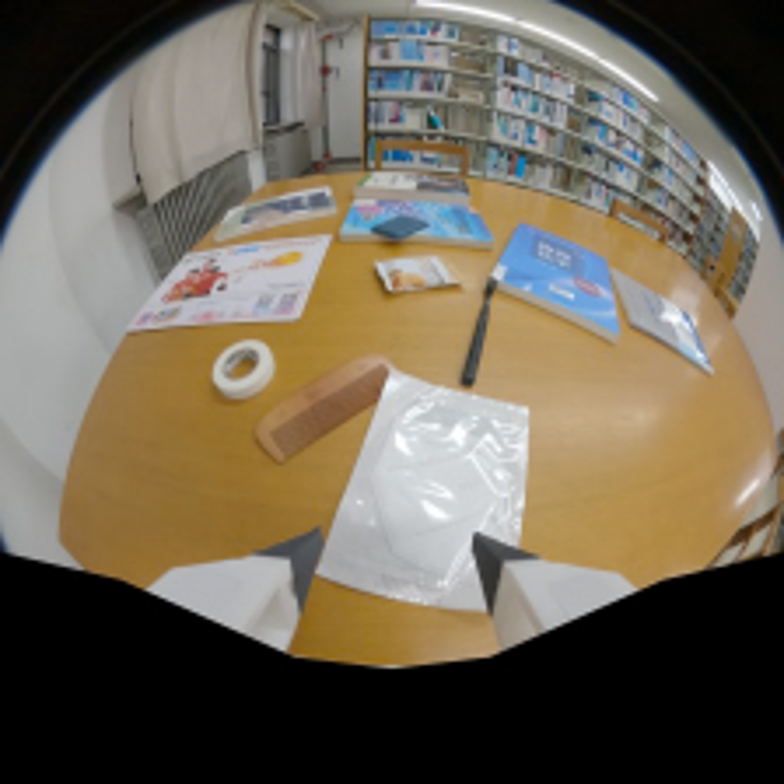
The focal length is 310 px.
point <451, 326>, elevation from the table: 0.0 centimetres
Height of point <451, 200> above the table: 1.9 centimetres
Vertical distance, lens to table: 22.3 centimetres
